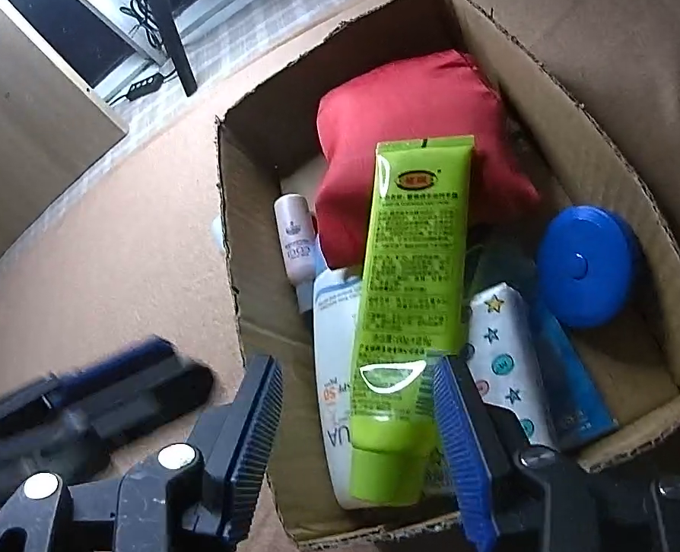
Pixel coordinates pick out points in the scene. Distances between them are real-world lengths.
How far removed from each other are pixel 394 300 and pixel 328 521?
0.329 feet

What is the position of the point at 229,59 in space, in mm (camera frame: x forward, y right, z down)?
(462, -122, -233)

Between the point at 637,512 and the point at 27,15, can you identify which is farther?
the point at 27,15

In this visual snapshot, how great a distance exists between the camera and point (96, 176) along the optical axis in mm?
529

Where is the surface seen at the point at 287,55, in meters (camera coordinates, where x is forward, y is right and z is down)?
(0.400, -0.050, -0.203)

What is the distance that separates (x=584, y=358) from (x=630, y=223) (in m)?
0.062

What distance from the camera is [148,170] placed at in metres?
0.449

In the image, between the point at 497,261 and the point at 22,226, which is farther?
the point at 22,226

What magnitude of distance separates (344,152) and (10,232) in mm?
644

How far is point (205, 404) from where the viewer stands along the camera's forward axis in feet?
0.493

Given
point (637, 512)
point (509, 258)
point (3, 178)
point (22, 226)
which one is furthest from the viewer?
point (22, 226)

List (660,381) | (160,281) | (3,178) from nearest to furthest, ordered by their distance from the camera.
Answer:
(660,381) → (160,281) → (3,178)

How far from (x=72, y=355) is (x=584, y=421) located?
43.1 centimetres

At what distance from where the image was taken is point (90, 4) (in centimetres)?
45.9

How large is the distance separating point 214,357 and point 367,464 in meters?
0.170

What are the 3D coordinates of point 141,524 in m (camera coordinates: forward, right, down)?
(0.061, -0.031, 0.039)

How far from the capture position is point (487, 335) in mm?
171

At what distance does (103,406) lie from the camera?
0.426 feet

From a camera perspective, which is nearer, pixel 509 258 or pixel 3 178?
pixel 509 258

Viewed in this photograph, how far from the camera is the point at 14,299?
540 millimetres

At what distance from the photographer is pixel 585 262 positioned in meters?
0.171

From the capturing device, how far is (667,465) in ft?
0.501

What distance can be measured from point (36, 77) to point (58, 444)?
1.698 feet
